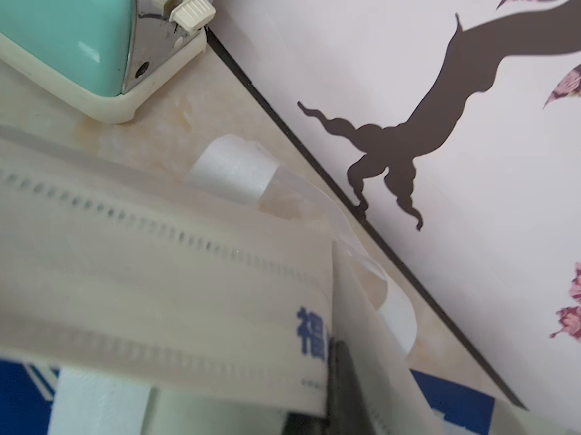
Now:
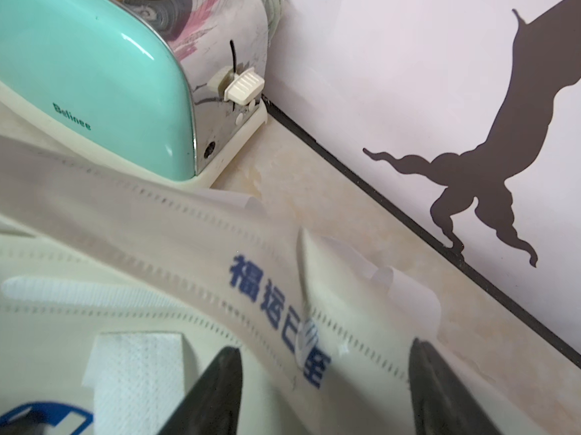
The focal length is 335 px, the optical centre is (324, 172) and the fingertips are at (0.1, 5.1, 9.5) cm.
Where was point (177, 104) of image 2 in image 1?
[118, 12]
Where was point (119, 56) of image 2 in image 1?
out of view
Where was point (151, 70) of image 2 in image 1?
out of view
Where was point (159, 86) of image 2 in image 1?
out of view
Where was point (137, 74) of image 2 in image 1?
out of view
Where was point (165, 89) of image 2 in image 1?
out of view
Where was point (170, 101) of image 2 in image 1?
[110, 7]
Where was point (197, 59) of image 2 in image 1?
out of view
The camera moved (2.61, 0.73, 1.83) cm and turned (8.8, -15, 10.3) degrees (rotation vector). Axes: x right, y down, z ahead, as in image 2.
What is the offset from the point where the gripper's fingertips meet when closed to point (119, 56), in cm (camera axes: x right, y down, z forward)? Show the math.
Match in image 1: out of view, so can't triangulate
Depth ≈ 26.3 cm
Right of the camera ≈ -16.1 cm
Down from the camera ≈ -8.5 cm
From the fingertips = (right, down, depth) − fingertips = (-16.1, -8.5, 26.3) − (0.1, 5.1, 9.5) = (-16.2, -13.6, 16.8) cm
Between the fingers? no
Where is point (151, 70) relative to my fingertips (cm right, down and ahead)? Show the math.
Match in image 1: out of view, so can't triangulate
Depth ≈ 26.4 cm
Right of the camera ≈ -13.6 cm
Down from the camera ≈ -7.5 cm
From the fingertips = (right, down, depth) − fingertips = (-13.6, -7.5, 26.4) − (0.1, 5.1, 9.5) = (-13.7, -12.6, 16.9) cm
Between the fingers? no
